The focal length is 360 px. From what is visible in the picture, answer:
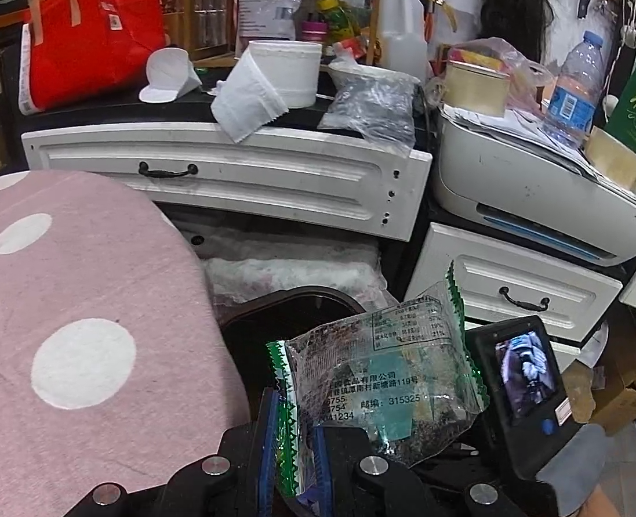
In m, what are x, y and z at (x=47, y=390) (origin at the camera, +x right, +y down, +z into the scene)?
(-0.151, 0.068, 0.146)

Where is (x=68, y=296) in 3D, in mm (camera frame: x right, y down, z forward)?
(-173, 21, 203)

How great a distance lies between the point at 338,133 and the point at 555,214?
327mm

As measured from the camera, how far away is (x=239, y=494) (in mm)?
64

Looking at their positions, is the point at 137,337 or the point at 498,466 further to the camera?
the point at 137,337

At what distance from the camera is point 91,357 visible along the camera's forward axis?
168mm

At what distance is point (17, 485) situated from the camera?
0.10 m

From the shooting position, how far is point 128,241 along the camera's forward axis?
25.6 centimetres

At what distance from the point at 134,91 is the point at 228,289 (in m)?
0.41

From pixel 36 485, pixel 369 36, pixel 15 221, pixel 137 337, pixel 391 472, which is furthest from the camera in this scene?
pixel 369 36

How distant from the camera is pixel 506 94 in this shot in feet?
1.42

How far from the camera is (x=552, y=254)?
513 millimetres

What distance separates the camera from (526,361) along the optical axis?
172mm

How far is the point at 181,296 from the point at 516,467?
21.4cm

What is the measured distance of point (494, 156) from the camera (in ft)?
1.32

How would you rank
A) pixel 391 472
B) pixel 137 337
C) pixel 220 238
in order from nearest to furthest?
1. pixel 391 472
2. pixel 137 337
3. pixel 220 238

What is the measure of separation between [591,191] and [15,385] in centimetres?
62.4

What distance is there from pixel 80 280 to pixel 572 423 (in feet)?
1.11

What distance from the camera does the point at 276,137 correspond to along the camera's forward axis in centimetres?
46.8

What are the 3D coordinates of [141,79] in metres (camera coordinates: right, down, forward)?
(-0.317, -0.346, 0.546)

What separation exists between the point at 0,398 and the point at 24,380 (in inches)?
0.82

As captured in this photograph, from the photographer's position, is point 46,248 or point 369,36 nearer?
point 46,248
